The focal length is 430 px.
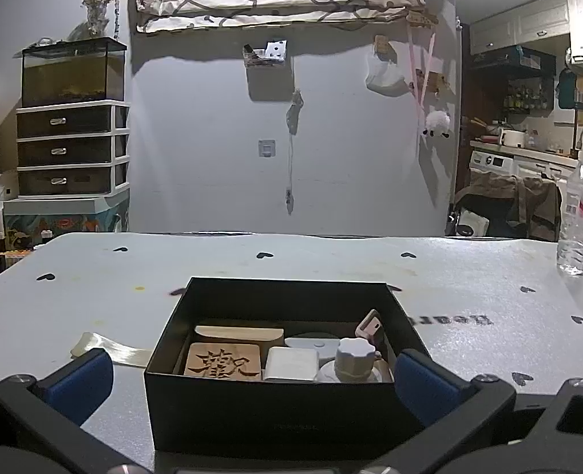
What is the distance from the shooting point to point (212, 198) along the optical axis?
1.426 m

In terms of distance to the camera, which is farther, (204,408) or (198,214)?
(198,214)

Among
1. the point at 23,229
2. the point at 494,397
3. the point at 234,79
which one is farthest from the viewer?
the point at 234,79

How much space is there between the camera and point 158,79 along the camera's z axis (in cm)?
131.0

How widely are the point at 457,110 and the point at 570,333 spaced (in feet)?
3.694

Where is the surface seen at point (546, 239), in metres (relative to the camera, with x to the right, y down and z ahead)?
(0.958, -0.001, 1.397)

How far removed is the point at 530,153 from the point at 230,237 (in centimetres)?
249.7

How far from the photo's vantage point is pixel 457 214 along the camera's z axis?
57.72 inches

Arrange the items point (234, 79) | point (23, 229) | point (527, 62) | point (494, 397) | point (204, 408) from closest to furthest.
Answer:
point (494, 397) < point (204, 408) < point (23, 229) < point (234, 79) < point (527, 62)

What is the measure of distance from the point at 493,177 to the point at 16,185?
1.630 metres

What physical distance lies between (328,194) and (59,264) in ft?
3.224

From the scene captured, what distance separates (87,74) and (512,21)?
2914 mm

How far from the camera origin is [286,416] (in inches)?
10.10

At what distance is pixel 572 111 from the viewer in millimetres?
2494

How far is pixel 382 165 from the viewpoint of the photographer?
143.0 cm

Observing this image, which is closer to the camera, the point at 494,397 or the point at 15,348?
the point at 494,397

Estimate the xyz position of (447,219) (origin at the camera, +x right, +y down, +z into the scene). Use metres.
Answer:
(0.572, -0.066, 1.492)

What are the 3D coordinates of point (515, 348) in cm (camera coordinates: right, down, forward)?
(25.6, 12.3, 42.7)

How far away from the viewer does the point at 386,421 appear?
0.859 feet

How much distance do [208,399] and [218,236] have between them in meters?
0.579

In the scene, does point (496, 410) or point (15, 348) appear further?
point (15, 348)

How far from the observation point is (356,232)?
1476mm

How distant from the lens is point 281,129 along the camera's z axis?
4.546ft
